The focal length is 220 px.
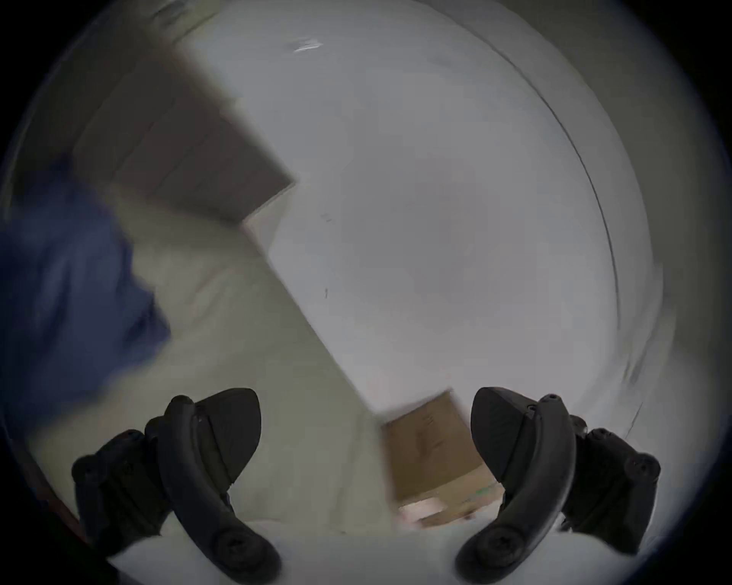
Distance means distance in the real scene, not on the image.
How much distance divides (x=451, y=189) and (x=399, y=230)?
40.0 centimetres

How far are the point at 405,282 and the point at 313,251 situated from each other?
1.669ft

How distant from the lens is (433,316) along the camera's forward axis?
1.157 meters

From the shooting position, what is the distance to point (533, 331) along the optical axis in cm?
118.1

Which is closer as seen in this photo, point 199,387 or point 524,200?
point 199,387

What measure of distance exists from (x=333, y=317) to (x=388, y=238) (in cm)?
50.6

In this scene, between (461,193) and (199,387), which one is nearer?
(199,387)

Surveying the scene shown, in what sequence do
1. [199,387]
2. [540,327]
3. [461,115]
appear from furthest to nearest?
1. [540,327]
2. [461,115]
3. [199,387]

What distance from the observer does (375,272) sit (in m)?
1.111

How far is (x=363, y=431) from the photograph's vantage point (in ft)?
3.341

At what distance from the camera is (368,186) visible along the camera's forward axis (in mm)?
1044

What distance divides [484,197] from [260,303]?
1263mm

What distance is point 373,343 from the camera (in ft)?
3.825

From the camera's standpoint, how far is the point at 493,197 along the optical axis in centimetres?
106.5

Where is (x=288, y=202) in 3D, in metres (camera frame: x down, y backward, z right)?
(-0.479, -1.036, -0.410)

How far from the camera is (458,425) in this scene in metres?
0.945

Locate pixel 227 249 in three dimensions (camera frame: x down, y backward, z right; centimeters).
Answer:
(-14.8, -62.0, -46.2)

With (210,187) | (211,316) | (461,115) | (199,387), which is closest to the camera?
(199,387)

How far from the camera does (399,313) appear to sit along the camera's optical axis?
3.763 feet

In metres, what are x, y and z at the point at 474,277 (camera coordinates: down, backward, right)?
(-0.091, -1.132, 0.610)

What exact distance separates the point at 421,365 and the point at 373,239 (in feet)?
2.501

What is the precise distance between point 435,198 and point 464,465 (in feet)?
4.362

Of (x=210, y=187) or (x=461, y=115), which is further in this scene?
(x=461, y=115)
